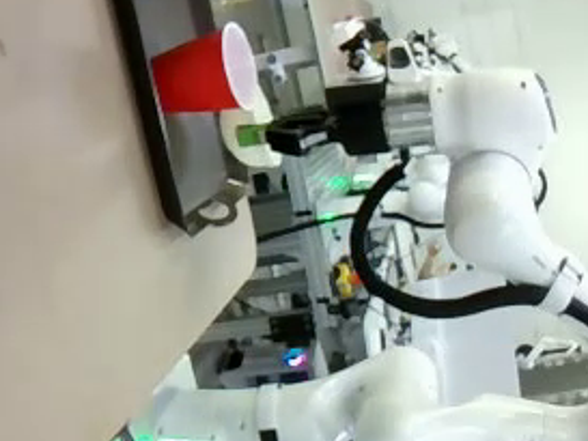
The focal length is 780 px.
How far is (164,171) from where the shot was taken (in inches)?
37.65

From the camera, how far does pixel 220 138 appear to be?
1147 mm

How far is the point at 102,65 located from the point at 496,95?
0.47 meters

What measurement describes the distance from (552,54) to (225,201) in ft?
13.17

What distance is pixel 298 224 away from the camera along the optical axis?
9.319 feet

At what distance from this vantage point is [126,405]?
2.706ft

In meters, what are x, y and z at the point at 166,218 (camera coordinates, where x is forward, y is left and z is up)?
(1.011, 0.165, 0.003)

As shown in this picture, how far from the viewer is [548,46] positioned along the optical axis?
460.7 cm

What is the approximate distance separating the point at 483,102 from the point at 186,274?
1.535 ft

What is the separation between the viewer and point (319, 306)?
292.0 cm

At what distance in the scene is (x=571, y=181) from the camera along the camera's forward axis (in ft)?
15.50

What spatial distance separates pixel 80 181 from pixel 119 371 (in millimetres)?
211

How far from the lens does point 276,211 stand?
2947 millimetres

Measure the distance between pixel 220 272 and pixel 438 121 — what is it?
47.1cm

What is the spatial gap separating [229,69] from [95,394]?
0.41 m

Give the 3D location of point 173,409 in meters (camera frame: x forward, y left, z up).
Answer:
(1.192, 0.186, -0.298)

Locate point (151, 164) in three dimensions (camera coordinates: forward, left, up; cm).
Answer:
(101.0, 18.5, 7.4)

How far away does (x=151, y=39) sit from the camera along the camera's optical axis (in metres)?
0.96
